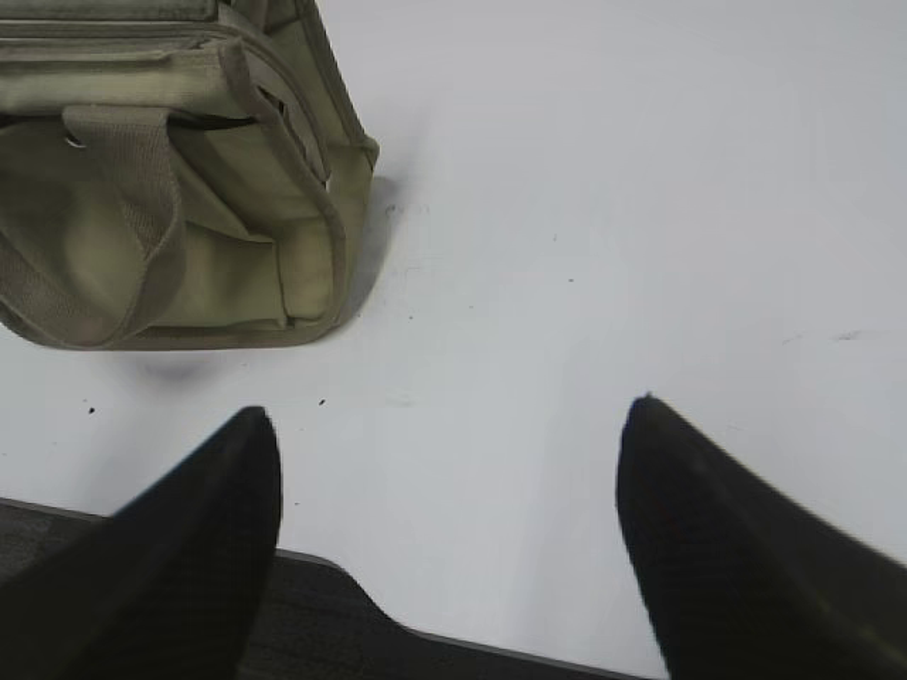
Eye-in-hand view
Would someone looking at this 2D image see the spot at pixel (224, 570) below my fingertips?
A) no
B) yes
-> B
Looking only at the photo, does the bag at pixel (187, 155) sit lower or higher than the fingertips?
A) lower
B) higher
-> B
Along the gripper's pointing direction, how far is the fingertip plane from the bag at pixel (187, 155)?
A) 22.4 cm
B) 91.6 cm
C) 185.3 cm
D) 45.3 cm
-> A
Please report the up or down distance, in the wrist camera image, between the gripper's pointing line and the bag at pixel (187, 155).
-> Up by 0.7 cm
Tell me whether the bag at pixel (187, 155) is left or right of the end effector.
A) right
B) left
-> B
